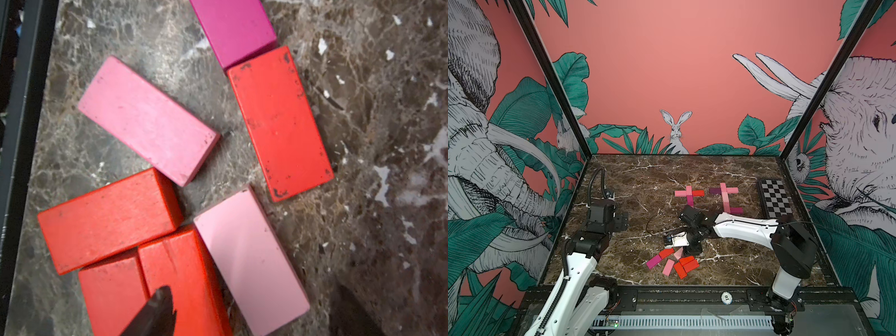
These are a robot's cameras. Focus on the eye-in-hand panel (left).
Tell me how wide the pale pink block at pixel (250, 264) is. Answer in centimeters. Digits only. 3.0
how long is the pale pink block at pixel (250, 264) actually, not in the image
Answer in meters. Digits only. 0.061
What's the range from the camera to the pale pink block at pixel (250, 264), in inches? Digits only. 4.8
